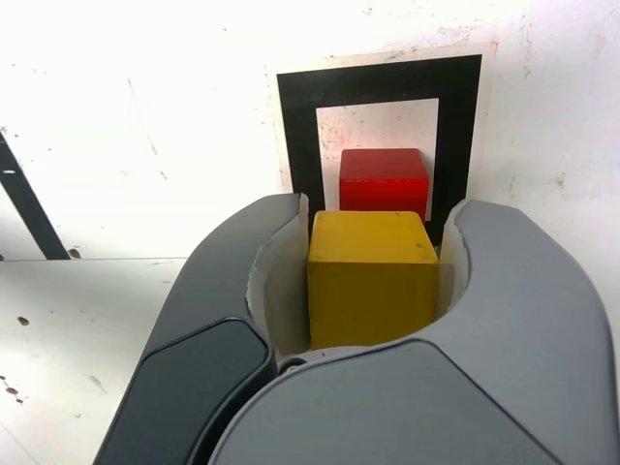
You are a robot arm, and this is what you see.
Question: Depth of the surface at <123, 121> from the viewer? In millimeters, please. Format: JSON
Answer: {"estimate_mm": 211}

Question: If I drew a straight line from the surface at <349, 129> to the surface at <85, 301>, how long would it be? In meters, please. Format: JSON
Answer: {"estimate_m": 0.242}

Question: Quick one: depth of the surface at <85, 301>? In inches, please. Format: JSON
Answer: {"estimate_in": 11.5}

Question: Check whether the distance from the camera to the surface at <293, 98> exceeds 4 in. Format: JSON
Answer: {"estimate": true}

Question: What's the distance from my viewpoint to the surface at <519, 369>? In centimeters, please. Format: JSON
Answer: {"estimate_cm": 5.6}

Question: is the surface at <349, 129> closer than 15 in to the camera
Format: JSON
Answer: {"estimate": true}

